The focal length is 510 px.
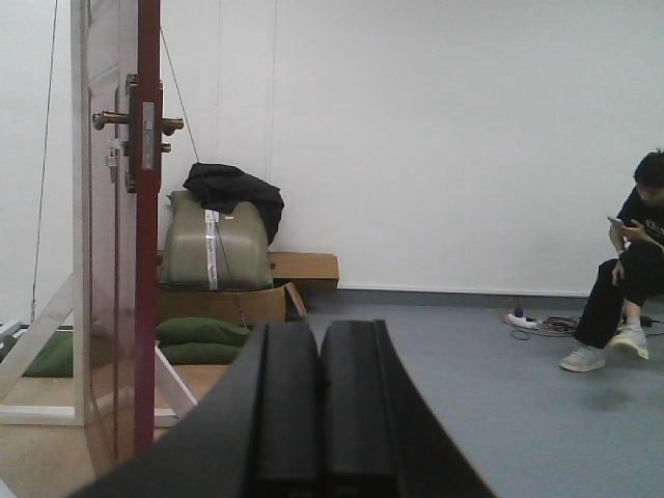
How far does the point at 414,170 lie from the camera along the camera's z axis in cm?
336.3

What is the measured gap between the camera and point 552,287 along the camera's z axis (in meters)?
3.571

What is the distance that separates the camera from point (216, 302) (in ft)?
9.193

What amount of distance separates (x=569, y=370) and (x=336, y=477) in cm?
287.9

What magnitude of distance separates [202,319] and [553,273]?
2.435 metres

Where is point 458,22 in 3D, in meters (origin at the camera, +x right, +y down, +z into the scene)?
(0.860, -1.270, 3.230)

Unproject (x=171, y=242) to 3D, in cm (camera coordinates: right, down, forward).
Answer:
(-80.2, 8.9, 278.5)

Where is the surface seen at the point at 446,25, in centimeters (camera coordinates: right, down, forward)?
(78.9, -125.0, 322.7)

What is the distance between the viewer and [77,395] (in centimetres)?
179.3

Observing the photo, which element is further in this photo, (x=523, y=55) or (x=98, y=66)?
(x=523, y=55)

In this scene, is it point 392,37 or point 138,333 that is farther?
point 392,37

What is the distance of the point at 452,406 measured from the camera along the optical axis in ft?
7.033

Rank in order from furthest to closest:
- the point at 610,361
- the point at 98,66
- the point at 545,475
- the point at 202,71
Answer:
the point at 202,71, the point at 610,361, the point at 545,475, the point at 98,66

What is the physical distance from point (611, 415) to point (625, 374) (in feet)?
1.782

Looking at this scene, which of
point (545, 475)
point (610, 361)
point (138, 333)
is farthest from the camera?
point (610, 361)

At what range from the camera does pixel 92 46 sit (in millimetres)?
1471

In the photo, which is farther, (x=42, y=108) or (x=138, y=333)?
(x=42, y=108)

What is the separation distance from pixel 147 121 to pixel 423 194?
2649 mm

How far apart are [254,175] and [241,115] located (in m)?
0.384

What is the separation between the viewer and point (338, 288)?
344.6 cm

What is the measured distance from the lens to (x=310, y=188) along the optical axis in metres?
3.337

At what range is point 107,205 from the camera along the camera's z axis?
1287 mm

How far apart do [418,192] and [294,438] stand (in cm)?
338.0
